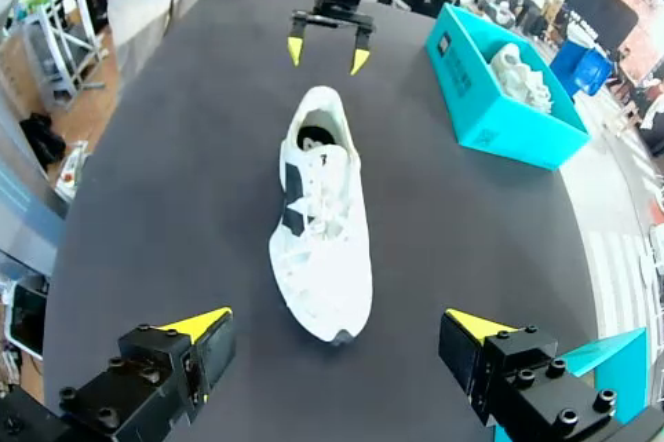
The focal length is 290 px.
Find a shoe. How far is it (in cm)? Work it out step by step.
Location: (323, 216)
Edges: (280, 218), (365, 212)
Size in pixels = √((365 - 280)² + (218 - 212)²) = 85 px
Physical size ≈ 9.2 cm
Depth = focal length · physical size / size in pixels = 290 · 9.2 / 85 = 31.4 cm
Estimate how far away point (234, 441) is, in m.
0.233
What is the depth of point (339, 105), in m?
0.328
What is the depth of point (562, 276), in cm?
42.7
